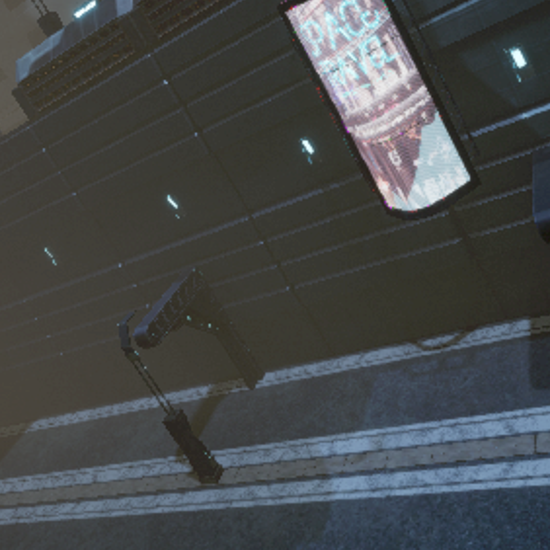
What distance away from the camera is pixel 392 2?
570 inches

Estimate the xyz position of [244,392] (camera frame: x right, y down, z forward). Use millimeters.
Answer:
(-1117, 4031, 23532)

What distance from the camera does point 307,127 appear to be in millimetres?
17811

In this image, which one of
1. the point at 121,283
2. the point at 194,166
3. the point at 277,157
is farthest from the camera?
the point at 121,283

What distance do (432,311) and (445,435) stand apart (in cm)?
434

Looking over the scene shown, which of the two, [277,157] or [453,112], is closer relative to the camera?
[453,112]

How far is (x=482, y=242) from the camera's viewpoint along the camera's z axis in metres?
17.8

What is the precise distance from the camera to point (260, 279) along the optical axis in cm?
2140

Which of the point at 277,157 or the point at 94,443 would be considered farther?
the point at 94,443

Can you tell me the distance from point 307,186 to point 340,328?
535cm

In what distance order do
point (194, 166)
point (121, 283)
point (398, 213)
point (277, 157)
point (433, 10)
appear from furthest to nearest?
point (121, 283)
point (194, 166)
point (277, 157)
point (398, 213)
point (433, 10)

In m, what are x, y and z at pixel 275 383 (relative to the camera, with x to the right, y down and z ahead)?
(0.01, 3.60, 23.00)

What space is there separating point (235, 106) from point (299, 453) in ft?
33.8

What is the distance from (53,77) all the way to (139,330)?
8.97 metres

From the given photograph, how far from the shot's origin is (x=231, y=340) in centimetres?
2296

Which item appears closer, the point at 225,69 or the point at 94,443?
the point at 225,69

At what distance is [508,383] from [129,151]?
43.4ft

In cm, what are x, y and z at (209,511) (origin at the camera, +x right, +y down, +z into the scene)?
(-189, 654, 1919)

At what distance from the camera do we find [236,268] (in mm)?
21465

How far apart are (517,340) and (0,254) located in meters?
19.8

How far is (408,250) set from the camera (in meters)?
19.0

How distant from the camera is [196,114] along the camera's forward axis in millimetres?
18555

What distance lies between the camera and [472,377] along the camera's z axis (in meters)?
18.0
